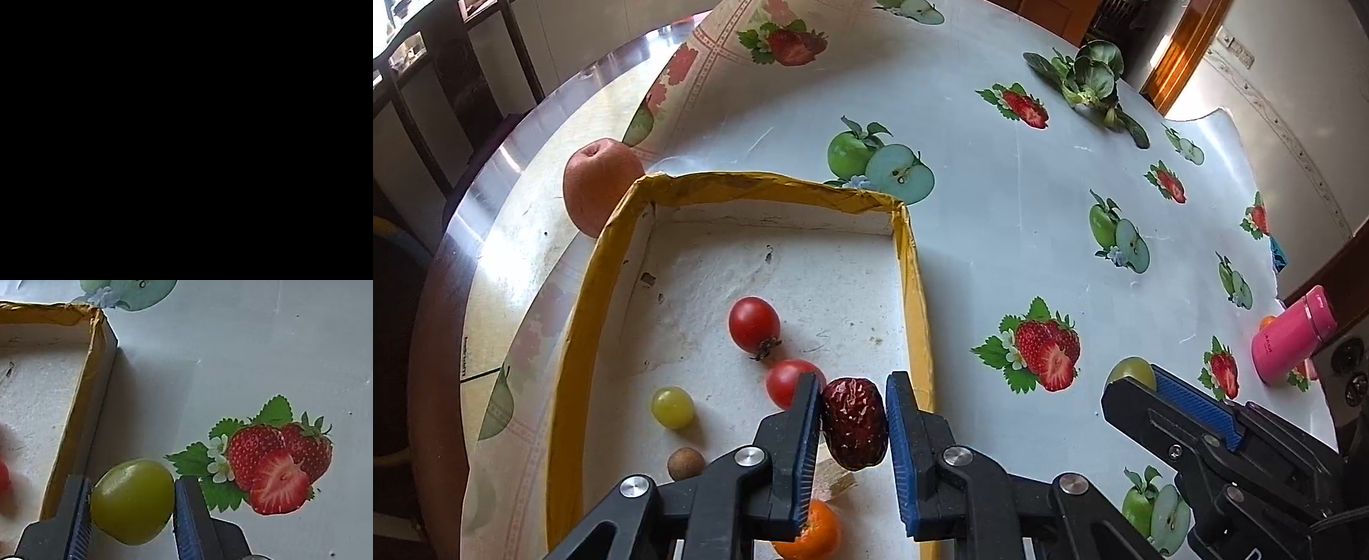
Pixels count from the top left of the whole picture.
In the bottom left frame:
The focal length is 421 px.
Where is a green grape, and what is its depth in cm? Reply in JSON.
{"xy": [133, 500], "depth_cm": 11.8}
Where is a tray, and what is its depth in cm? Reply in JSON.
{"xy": [84, 401], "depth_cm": 25.0}
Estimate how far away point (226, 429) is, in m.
0.245
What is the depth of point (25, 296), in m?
0.372
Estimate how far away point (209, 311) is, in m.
0.296
